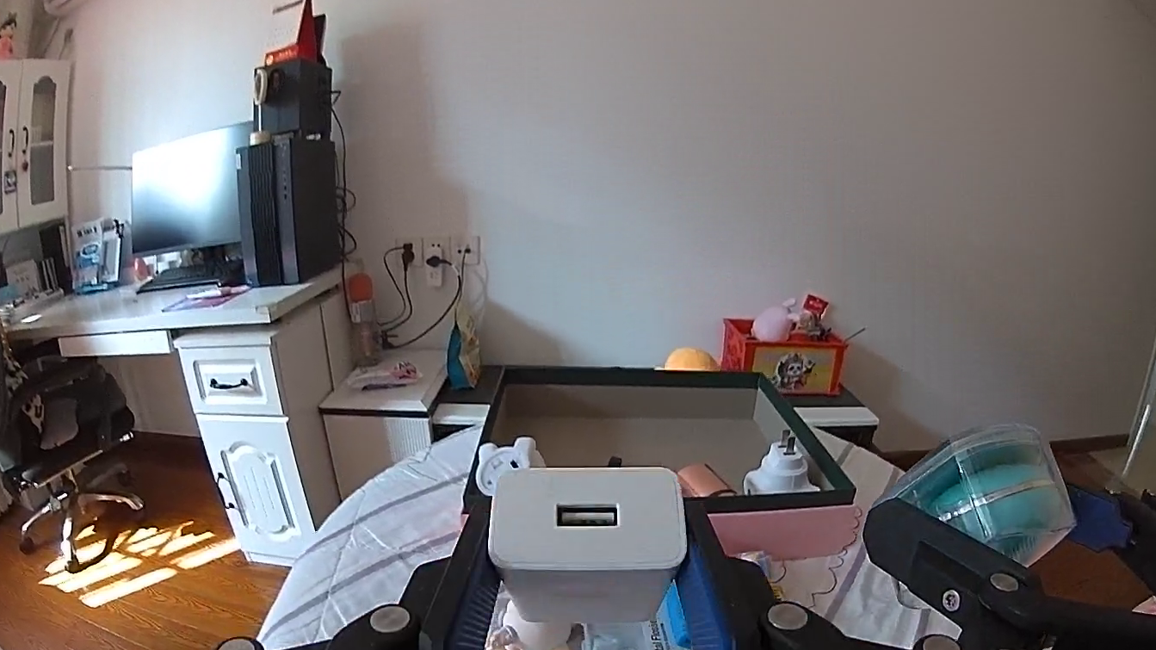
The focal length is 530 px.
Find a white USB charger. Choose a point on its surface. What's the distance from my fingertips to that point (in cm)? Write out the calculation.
Where the fingertips would meet: pixel (581, 518), depth ~ 13.1 cm
White USB charger: pixel (587, 534), depth ~ 9.8 cm
Forward = object depth - fingertip depth = 9.8 - 13.1 = -3.3 cm
Right of the fingertips ~ 0.1 cm
Down from the fingertips ~ -0.6 cm
Straight-line distance = sqrt(forward**2 + right**2 + down**2) = sqrt((-3.3)**2 + 0.1**2 + (-0.6)**2) = 3.4 cm
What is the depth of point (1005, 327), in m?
1.578
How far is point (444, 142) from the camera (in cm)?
135.4
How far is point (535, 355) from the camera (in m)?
1.582
